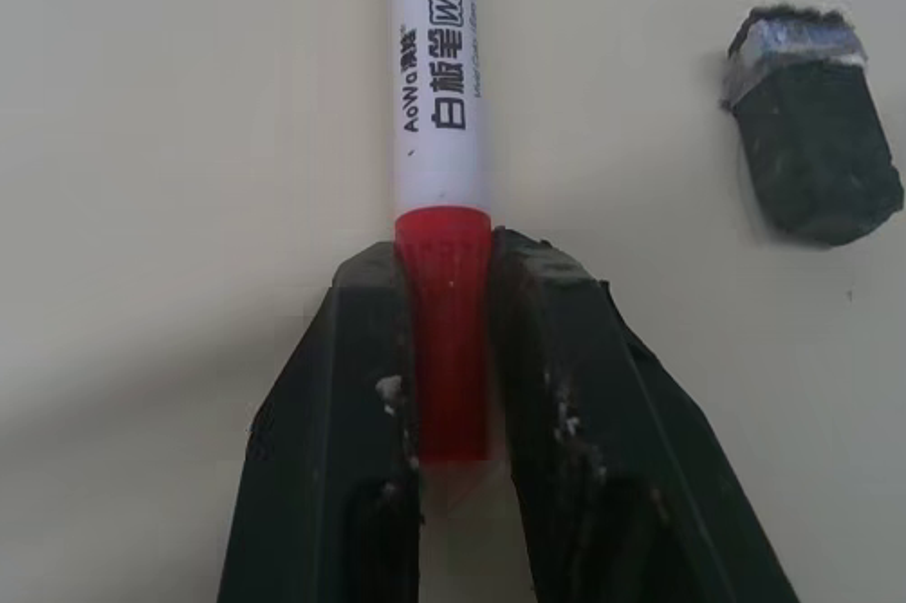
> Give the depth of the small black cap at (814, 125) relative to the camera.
~10.6 centimeters.
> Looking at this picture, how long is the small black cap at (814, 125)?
~3.9 centimeters.
